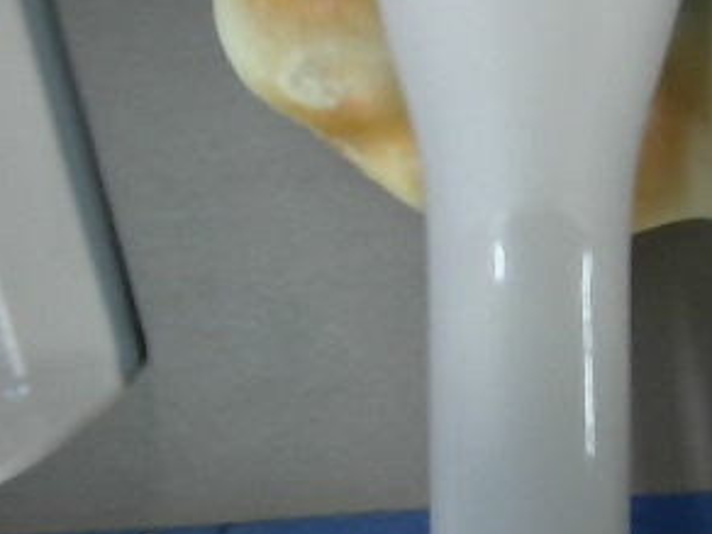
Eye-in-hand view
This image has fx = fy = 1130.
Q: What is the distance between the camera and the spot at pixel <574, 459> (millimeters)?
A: 129
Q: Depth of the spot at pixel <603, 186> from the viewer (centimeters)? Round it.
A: 13
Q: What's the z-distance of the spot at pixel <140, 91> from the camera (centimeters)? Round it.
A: 19
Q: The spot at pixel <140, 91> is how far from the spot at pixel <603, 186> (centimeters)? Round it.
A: 9
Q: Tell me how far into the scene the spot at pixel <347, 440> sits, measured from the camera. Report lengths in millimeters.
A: 207
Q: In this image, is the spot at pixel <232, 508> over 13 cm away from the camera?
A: Yep
